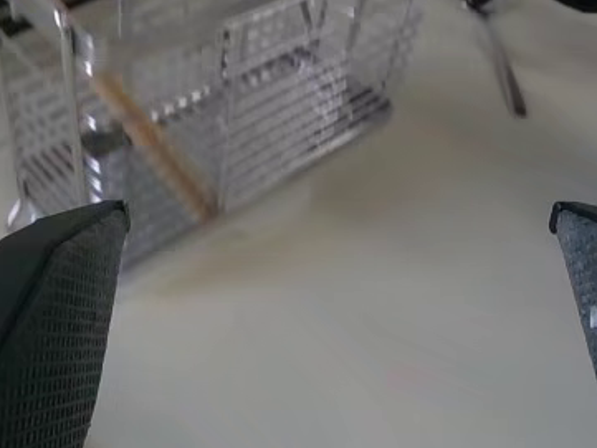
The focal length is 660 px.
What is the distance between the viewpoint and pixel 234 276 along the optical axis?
1.007 ft

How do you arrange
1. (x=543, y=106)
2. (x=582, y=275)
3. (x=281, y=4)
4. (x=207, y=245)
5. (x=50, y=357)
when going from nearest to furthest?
(x=50, y=357)
(x=582, y=275)
(x=281, y=4)
(x=207, y=245)
(x=543, y=106)

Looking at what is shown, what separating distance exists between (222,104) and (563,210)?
19.2cm

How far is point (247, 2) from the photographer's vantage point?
0.745 ft

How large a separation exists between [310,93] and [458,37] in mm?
179

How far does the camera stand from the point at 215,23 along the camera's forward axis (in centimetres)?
22.2

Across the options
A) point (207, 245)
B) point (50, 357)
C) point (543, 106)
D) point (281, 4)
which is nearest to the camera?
point (50, 357)

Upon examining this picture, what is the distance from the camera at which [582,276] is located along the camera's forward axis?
0.10 metres

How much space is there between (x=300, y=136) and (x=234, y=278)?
97mm

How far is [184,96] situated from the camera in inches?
14.15

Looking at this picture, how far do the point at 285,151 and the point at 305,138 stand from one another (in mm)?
16

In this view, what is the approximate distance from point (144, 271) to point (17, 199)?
0.261 ft

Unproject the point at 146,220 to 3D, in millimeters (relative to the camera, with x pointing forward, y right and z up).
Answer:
(303, -71, 2)

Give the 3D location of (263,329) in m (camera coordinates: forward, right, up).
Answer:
(0.291, -0.015, -0.046)

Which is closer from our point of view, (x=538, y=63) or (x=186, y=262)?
(x=186, y=262)

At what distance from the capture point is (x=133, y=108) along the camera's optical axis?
265 mm

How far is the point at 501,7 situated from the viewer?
20.77 inches

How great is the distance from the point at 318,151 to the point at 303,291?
3.69 inches

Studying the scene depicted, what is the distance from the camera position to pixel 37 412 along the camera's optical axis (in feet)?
0.23

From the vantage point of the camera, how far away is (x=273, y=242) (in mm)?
324

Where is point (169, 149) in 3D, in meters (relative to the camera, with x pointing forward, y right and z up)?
(0.283, -0.056, 0.033)

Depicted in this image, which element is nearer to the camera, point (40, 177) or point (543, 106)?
point (40, 177)

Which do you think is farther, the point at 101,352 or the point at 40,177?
the point at 40,177
